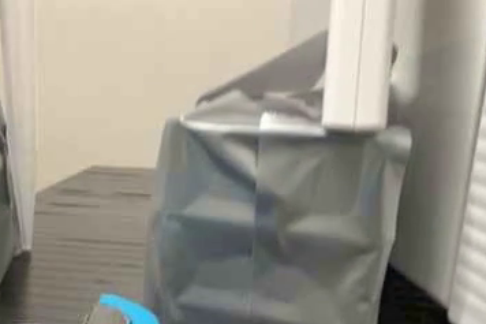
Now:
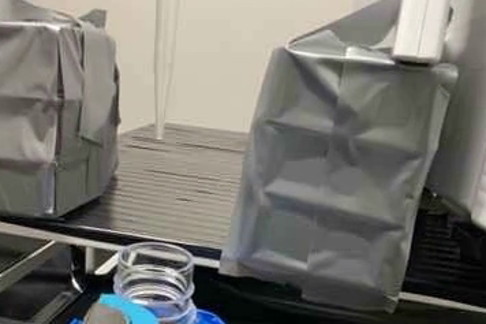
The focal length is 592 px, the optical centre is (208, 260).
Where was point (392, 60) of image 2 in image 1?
[322, 130]
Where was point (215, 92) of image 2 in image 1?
[155, 126]
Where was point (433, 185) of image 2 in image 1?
[394, 260]
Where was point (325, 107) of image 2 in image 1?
[241, 193]
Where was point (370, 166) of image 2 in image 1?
[310, 264]
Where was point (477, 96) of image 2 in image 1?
[438, 156]
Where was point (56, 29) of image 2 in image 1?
out of view
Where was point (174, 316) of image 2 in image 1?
out of view
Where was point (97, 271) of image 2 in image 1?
out of view
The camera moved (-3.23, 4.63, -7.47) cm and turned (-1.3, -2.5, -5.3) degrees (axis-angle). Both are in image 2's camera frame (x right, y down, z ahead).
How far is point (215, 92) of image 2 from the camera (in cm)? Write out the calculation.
Match in image 1: (155, 126)
Lens distortion: small
Without the rotation = (155, 126) rotated by (1.3, 2.5, 5.3) degrees = (194, 109)
Disparity in x = 194 − 215 = -21 px
Pixels from centre = 194 − 208 = -14 px
Depth = (focal length × move right − pixels from centre × move ahead) / disparity = (592 × (-3.23) − (-14) × (-7.47)) / (-21) = (-1912.16 − 104.58) / (-21) = -2016.74 / (-21) = 96.0 cm
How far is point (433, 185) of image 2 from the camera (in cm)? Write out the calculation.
Match in image 1: (394, 260)
Lens distortion: small
Without the rotation = (394, 260) rotated by (1.3, 2.5, 5.3) degrees = (423, 265)
Disparity in y = 265 − 185 = 80 px
Pixels from centre = 265 − 260 = 5 px
Depth = (focal length × move down − pixels from centre × move ahead) / disparity = (592 × 4.63 − 5 × (-7.47)) / 80 = (2740.96 − (-37.35)) / 80 = 2778.31 / 80 = 34.7 cm
